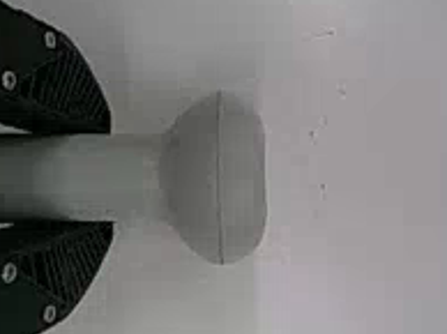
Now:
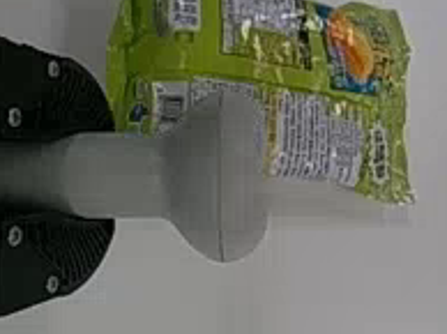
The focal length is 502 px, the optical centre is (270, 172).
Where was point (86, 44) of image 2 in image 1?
out of view
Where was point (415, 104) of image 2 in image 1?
out of view
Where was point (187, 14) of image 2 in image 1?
out of view
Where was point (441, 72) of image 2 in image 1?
out of view
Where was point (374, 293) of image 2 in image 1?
out of view
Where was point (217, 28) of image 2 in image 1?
out of view
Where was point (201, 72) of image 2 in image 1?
out of view
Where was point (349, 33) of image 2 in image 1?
out of view
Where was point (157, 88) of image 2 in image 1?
out of view
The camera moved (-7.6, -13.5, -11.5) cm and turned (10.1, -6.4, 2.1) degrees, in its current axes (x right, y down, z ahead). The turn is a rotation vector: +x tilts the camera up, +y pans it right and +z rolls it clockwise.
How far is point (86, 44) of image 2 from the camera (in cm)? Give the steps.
Match in image 1: out of view, so can't triangulate
Depth by eye ≈ 32.8 cm
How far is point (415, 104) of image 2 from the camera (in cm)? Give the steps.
Match in image 1: out of view, so can't triangulate
Depth by eye ≈ 44.3 cm
